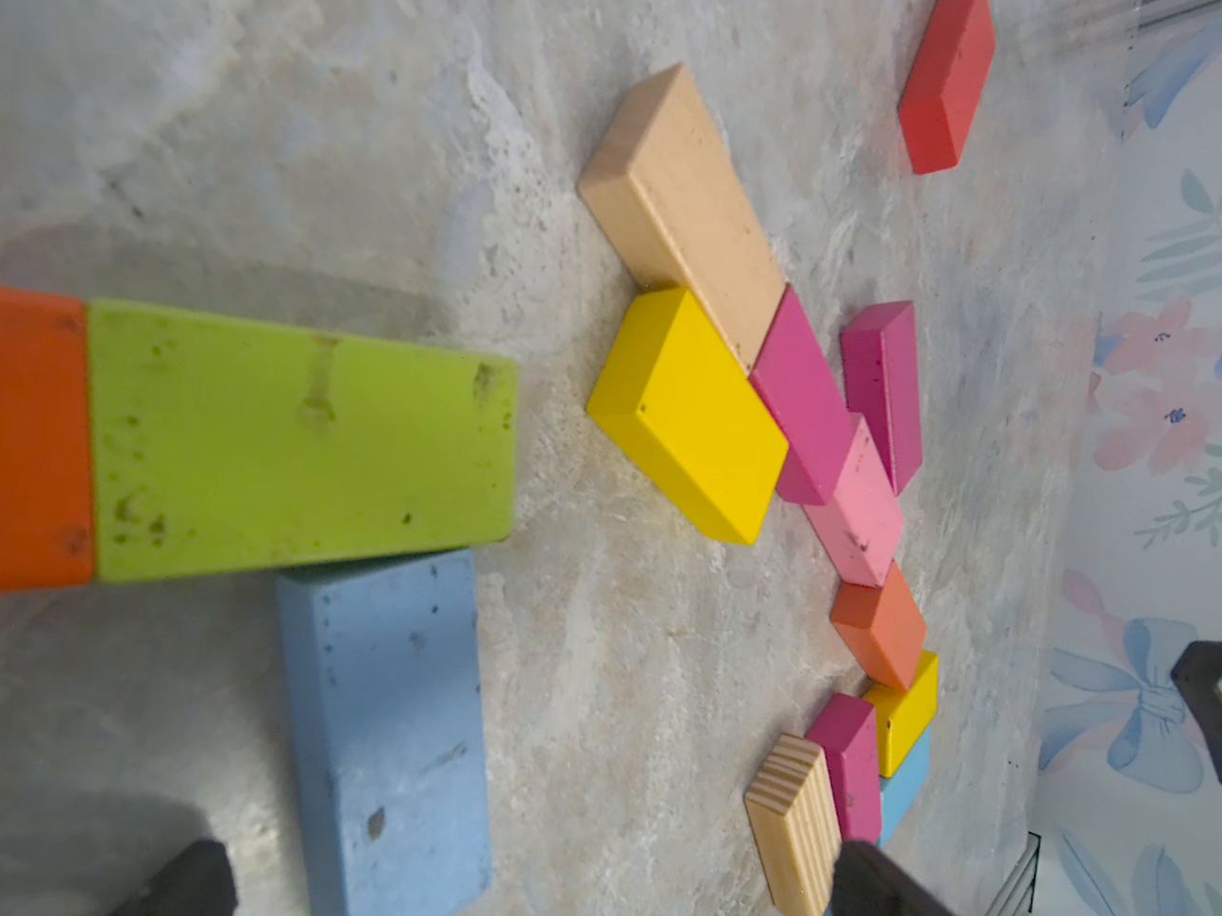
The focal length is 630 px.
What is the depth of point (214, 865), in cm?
8.9
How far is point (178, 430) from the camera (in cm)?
7.2
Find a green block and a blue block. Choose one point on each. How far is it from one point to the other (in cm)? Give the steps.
Green block: at (285, 446), depth ≈ 8.0 cm
Blue block: at (380, 623), depth ≈ 9.2 cm
Difference in the image plane ≈ 2.5 cm
Depth difference = 9.2 − 8.0 = 1.2 cm
Distance = √(difference in the image plane² + depth difference²) = √(2.5² + 1.2²) = 2.8 cm
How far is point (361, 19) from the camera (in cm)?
9.5
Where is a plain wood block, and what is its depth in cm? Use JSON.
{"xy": [663, 195], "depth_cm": 12.4}
